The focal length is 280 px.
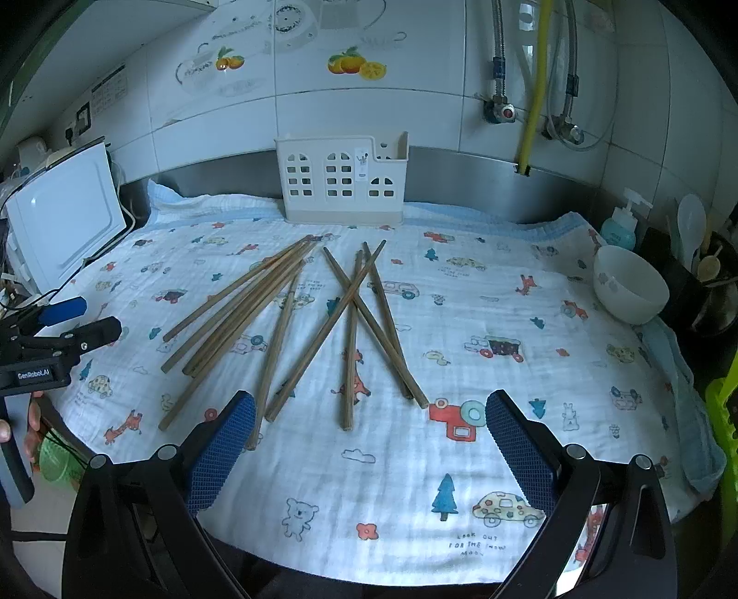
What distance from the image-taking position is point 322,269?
1.076ft

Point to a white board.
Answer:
[65,216]

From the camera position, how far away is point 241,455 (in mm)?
165

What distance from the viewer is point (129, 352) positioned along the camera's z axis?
22.6 cm

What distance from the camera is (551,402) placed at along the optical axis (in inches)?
7.54

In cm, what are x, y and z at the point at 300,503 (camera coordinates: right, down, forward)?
(-4.2, 11.7, 14.3)

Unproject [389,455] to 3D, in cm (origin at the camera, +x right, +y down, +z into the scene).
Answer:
(1.5, 9.3, 17.1)

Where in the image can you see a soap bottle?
(620, 226)

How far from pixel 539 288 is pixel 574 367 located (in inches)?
4.92

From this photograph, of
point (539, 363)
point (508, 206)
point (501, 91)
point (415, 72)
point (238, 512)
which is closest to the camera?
point (238, 512)

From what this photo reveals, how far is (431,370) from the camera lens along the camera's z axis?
22.4 cm

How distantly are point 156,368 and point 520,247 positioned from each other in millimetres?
498

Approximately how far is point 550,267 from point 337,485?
15.11 inches

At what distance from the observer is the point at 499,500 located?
0.140 metres

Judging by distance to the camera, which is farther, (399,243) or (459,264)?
(399,243)

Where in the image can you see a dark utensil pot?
(711, 286)

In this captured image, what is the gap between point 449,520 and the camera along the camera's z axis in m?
0.134

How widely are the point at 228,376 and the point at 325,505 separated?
0.434 feet

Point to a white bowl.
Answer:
[630,283]

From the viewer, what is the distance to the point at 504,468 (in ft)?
0.515

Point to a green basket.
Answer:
[724,414]

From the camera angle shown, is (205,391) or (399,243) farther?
(399,243)
